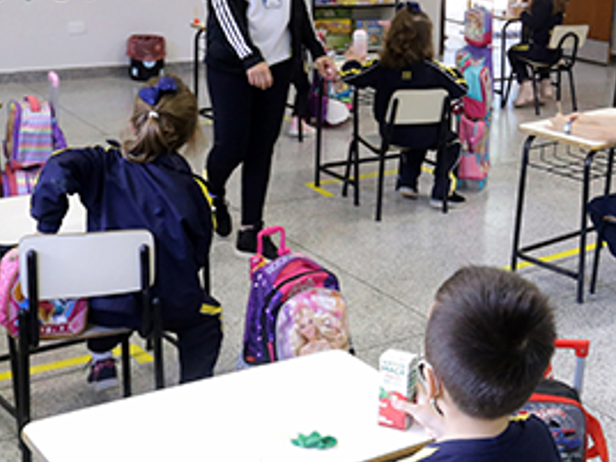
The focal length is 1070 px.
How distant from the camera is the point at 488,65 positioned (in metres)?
6.63

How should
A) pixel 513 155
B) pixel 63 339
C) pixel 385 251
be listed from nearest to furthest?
1. pixel 63 339
2. pixel 385 251
3. pixel 513 155

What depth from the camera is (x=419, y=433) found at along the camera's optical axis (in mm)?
1896

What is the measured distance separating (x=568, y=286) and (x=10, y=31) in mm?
5483

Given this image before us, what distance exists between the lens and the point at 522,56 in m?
8.04

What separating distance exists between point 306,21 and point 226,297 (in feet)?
4.07

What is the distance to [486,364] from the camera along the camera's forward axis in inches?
59.4

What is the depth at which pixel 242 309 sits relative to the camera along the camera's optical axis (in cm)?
438

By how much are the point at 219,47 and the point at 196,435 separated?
2814 millimetres

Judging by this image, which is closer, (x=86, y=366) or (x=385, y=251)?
(x=86, y=366)

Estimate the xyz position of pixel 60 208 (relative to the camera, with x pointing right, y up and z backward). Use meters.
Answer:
(-0.63, 0.06, -3.03)

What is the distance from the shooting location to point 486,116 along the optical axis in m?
6.09

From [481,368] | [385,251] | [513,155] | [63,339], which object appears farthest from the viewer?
[513,155]

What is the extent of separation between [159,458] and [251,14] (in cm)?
293

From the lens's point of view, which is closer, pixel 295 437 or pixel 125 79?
pixel 295 437

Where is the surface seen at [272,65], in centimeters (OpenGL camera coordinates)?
(-13, 69, -459)

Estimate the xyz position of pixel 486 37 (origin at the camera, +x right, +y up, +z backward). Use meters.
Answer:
(1.09, 1.18, -6.50)

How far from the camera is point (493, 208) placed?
5.81m

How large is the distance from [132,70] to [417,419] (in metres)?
7.47

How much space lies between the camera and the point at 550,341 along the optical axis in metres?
1.57

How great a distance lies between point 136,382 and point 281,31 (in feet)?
5.28

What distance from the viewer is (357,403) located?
2.00 meters

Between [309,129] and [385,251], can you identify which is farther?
[309,129]
